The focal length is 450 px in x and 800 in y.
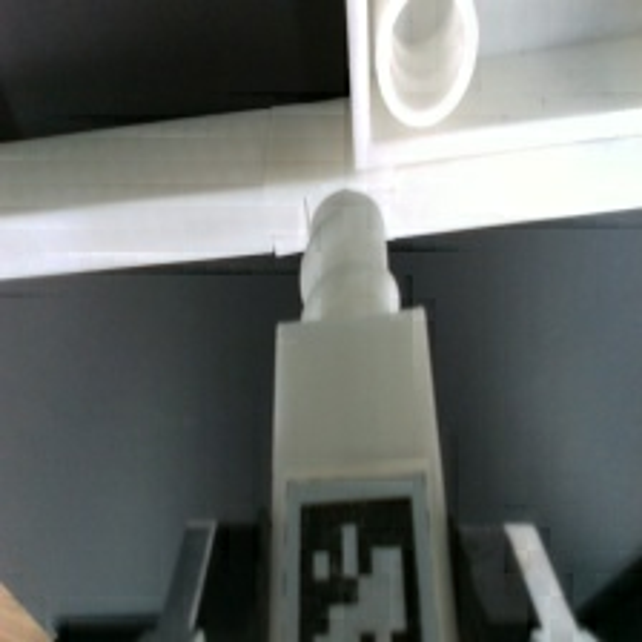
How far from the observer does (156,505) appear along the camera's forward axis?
0.354 m

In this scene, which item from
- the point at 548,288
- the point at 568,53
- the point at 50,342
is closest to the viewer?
the point at 568,53

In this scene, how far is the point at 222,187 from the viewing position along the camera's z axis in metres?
0.180

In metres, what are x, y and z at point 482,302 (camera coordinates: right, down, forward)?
(0.085, -0.004, 0.244)

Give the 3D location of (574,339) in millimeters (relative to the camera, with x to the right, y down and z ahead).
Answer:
(140, 7, 255)

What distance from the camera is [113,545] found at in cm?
38.6

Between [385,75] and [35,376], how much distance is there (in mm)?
251

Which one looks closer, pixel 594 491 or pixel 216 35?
pixel 216 35

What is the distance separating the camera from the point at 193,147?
0.191 meters

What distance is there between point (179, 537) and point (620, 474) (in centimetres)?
33.3

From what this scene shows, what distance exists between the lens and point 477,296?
9.52 inches

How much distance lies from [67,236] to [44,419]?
154 mm

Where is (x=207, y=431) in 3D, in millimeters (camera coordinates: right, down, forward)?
(-80, 44, 307)

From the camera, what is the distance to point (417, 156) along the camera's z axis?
16.7cm

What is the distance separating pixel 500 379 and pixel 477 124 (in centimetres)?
13.5

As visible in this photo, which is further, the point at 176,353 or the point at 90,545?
the point at 90,545

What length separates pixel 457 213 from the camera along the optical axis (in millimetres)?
178

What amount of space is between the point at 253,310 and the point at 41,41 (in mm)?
119

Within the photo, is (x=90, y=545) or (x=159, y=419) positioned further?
(x=90, y=545)

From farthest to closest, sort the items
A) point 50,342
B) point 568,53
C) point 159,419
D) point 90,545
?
point 90,545, point 159,419, point 50,342, point 568,53

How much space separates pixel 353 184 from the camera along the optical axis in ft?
0.573

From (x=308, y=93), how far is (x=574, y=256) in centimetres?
14.2

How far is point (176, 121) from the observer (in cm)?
19.9
